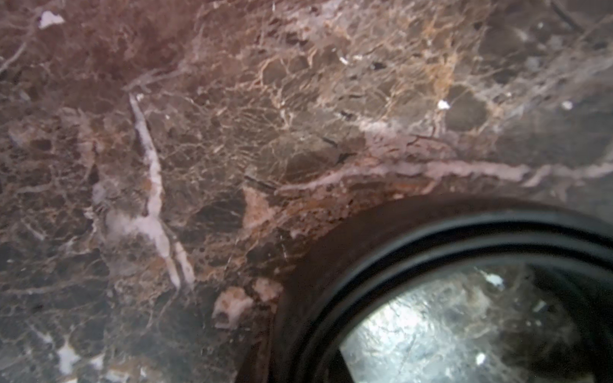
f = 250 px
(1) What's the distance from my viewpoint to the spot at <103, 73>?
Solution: approximately 80 mm
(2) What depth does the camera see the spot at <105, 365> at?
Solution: approximately 87 mm
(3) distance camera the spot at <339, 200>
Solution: approximately 86 mm
